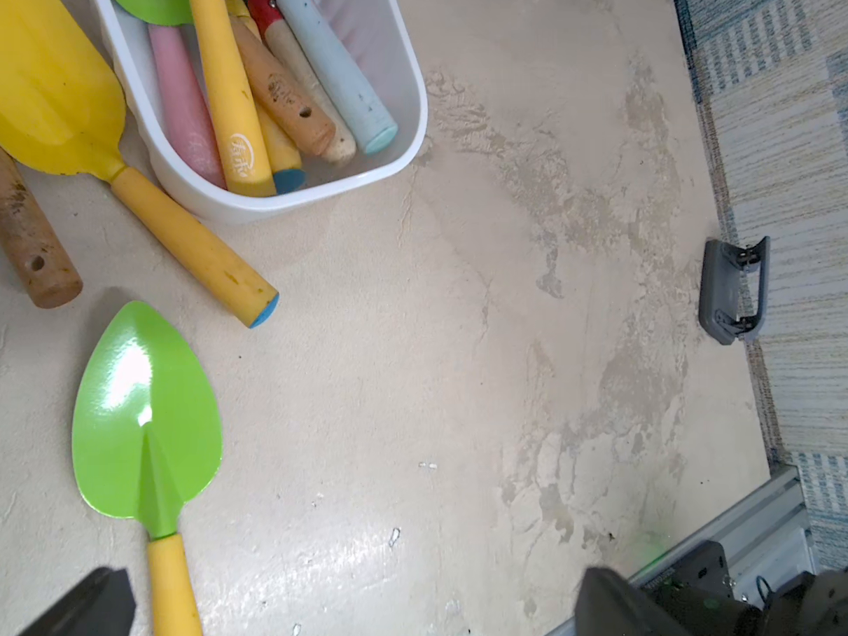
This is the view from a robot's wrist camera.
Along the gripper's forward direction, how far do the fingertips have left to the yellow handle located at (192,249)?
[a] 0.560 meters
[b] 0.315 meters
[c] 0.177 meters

c

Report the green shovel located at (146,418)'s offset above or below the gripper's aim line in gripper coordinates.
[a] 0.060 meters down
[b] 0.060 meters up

a

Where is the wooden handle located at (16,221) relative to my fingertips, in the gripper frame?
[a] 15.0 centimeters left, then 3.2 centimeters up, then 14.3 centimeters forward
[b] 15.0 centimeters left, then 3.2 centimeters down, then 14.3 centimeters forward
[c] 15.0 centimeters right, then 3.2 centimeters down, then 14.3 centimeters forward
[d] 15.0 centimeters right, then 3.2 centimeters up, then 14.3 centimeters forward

a

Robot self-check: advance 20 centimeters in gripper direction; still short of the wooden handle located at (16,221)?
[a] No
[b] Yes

a

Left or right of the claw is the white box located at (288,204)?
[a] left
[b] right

a

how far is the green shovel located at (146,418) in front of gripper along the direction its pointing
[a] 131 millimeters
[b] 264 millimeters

a

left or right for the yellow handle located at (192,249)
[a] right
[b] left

b

